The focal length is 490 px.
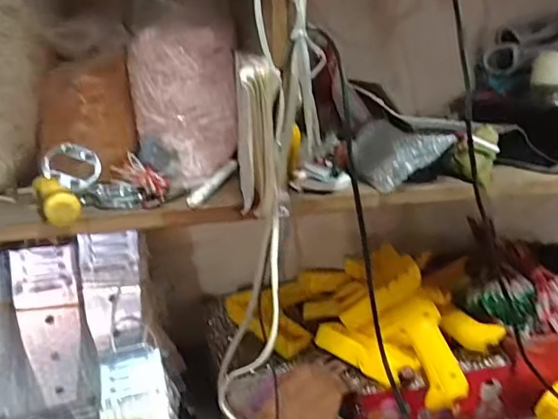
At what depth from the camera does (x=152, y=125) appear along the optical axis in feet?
1.672

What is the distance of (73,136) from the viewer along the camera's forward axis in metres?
0.494

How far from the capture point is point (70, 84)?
0.484m

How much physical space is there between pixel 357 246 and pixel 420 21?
0.336 m

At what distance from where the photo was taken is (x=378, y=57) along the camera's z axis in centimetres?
72.0

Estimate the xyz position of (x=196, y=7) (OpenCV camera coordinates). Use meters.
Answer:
(-0.085, -0.209, 0.512)

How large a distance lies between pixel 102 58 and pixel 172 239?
0.998ft

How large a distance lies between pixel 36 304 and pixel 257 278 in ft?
0.717

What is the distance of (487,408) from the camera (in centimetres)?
57.5

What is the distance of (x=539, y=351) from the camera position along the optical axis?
0.606 meters

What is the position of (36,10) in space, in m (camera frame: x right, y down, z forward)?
(-0.228, -0.187, 0.465)

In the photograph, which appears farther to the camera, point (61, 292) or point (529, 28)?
point (529, 28)

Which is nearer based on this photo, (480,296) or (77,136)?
(77,136)

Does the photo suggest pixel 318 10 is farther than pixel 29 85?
Yes

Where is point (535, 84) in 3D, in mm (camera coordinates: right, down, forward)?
(324, -157, 621)

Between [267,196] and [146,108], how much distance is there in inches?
6.88

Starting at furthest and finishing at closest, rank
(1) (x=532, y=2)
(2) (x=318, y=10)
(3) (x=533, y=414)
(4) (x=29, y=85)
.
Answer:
(2) (x=318, y=10), (1) (x=532, y=2), (3) (x=533, y=414), (4) (x=29, y=85)

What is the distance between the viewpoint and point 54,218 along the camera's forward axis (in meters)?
0.384

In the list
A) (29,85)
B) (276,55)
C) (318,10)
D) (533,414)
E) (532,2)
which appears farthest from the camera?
(318,10)

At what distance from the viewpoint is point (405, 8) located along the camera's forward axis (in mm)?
682

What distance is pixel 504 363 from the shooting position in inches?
22.93

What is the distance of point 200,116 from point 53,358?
0.924ft

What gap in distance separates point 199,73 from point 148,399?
31.8 centimetres
